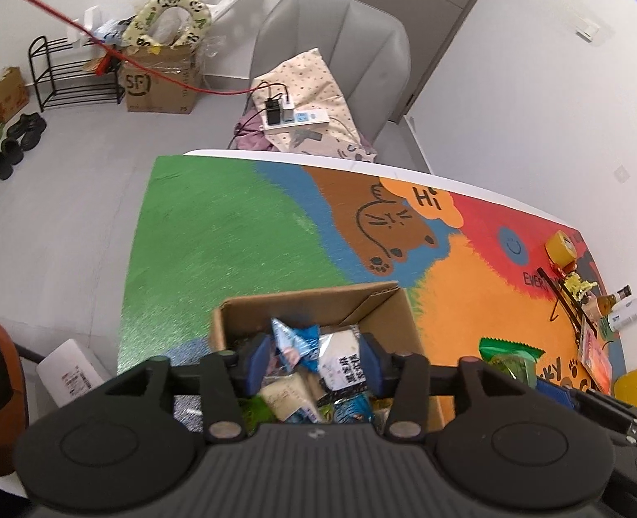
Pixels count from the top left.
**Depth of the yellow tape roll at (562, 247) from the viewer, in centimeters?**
54.2 centimeters

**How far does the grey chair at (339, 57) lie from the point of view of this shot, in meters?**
0.820 meters

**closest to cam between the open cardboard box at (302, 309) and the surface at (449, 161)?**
the open cardboard box at (302, 309)

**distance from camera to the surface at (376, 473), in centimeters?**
4.6 centimeters

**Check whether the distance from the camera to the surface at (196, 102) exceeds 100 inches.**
no

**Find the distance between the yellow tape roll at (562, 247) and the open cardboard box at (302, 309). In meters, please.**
0.648 meters

